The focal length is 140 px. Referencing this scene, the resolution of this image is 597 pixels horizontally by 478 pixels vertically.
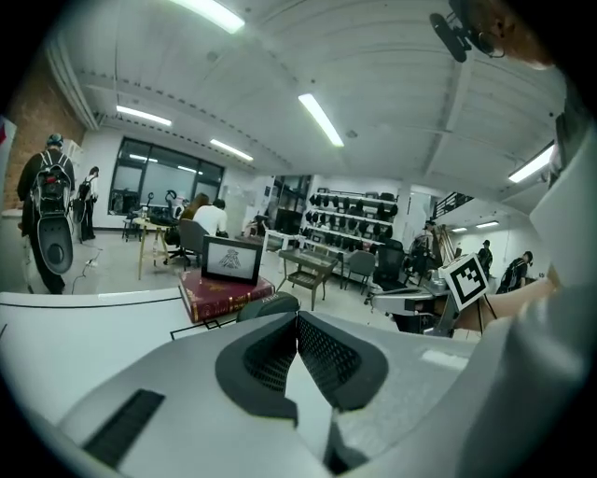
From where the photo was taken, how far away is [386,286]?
1865 mm

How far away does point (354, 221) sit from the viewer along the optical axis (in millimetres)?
2855

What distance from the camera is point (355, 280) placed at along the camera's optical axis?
2.889 meters

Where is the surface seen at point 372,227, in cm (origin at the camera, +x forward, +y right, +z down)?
(266.9, 152.4, -26.3)

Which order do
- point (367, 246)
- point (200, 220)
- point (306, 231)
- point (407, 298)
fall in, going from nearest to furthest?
point (407, 298)
point (200, 220)
point (367, 246)
point (306, 231)

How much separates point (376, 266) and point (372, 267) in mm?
123

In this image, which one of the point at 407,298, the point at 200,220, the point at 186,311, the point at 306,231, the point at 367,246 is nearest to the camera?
the point at 407,298

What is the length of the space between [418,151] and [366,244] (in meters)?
2.137

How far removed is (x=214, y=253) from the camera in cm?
33.0

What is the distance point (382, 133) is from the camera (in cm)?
186.9

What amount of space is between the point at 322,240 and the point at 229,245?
10.272ft

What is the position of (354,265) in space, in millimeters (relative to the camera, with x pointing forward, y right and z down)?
(2341, 979, 444)

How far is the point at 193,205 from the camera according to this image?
6.013 feet

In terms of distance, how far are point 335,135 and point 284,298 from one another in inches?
97.57

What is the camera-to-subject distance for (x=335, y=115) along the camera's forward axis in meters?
1.805

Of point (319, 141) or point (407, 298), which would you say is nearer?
point (407, 298)

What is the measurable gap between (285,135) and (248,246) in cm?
338.7

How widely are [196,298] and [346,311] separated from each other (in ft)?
6.549

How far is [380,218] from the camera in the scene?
259.5 cm

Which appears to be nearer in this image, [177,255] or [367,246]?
[177,255]

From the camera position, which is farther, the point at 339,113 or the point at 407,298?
the point at 339,113

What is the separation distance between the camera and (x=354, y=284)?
2857 millimetres

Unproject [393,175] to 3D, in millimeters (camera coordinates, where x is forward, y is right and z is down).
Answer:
(2851, 2304, -1580)
